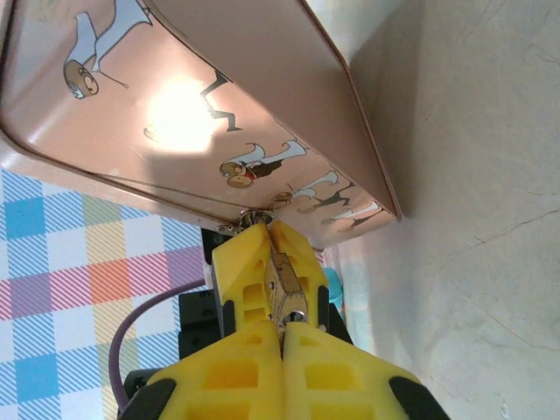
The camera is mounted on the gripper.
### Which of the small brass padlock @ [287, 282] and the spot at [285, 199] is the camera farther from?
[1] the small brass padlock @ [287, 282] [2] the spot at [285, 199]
[2] the spot at [285, 199]

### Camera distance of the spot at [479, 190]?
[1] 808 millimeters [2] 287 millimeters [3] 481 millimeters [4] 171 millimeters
[4] 171 millimeters

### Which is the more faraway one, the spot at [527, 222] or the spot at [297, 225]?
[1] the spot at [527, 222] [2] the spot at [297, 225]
[2] the spot at [297, 225]

